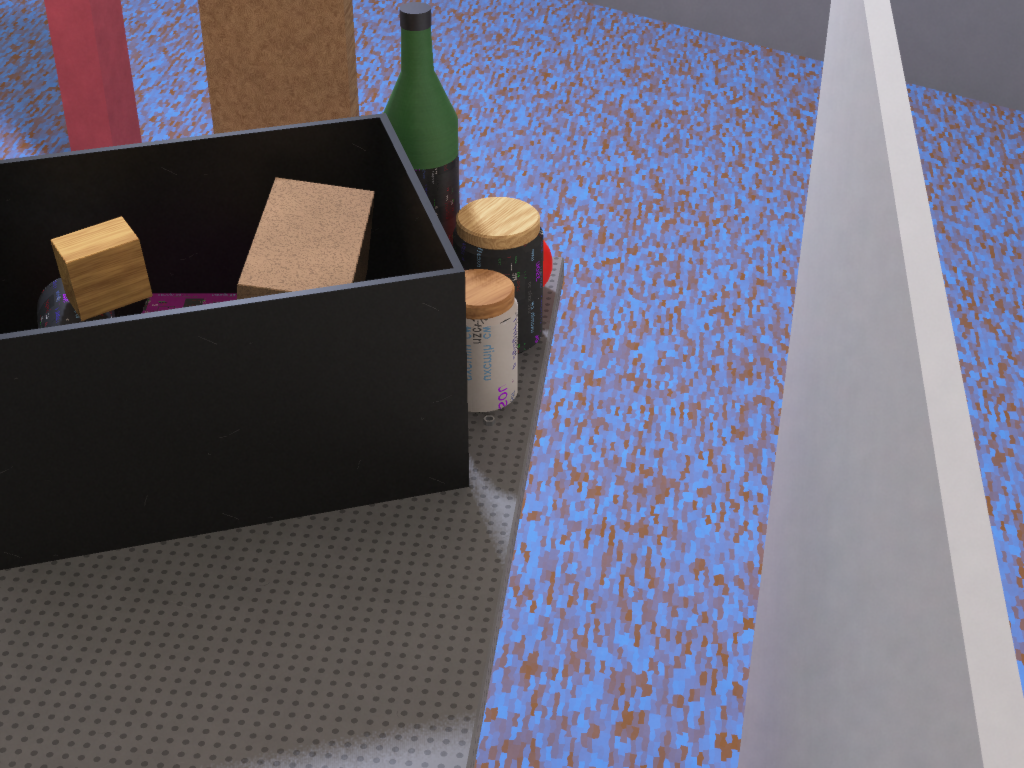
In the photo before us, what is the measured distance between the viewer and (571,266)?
3475mm

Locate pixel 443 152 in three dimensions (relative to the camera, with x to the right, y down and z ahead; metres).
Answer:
(-0.067, -0.227, 1.549)

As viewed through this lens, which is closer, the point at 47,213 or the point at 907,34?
the point at 47,213

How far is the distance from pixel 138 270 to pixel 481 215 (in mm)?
341

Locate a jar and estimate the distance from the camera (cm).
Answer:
(491, 340), 142.1 cm

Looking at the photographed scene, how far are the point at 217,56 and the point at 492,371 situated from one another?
1.682 m

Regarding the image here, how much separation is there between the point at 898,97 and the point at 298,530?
60.5 centimetres

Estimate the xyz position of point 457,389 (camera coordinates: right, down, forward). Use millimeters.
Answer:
(-46, 5, 1321)

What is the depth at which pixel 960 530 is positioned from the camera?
710mm

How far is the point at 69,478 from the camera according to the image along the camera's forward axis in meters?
1.264

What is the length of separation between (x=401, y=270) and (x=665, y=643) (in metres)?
1.198

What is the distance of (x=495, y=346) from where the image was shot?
4.680 ft

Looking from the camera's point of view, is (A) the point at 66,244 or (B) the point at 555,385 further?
(B) the point at 555,385

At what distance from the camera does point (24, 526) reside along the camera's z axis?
4.193 feet

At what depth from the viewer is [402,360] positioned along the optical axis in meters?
1.289

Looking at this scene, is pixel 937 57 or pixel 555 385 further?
pixel 937 57

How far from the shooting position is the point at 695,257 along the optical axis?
138.05 inches

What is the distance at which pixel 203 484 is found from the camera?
1304mm
